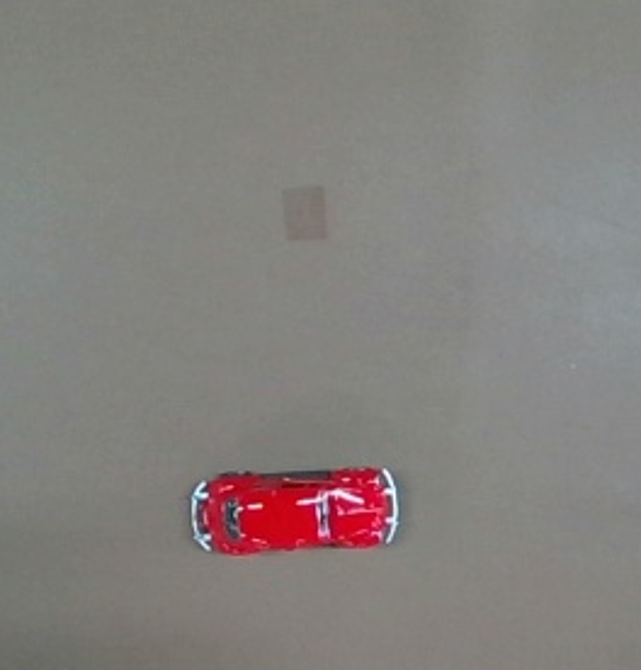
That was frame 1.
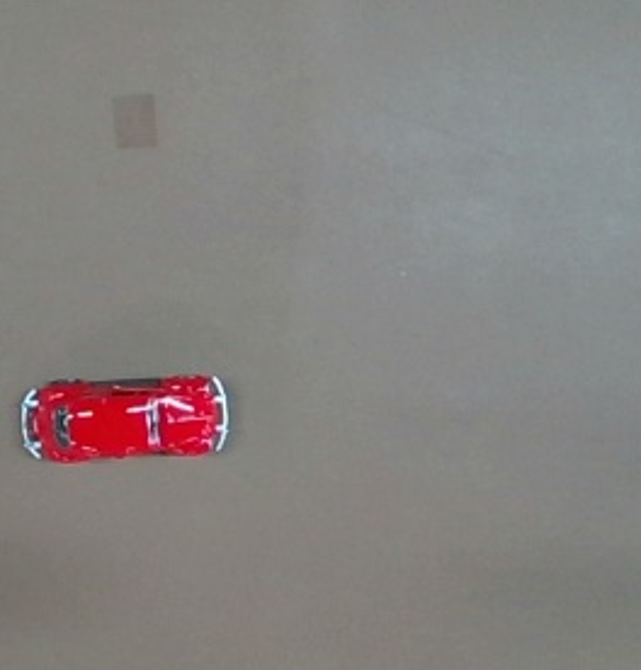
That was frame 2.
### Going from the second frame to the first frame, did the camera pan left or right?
left

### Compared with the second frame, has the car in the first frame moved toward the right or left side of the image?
right

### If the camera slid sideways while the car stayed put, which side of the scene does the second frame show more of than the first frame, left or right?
right

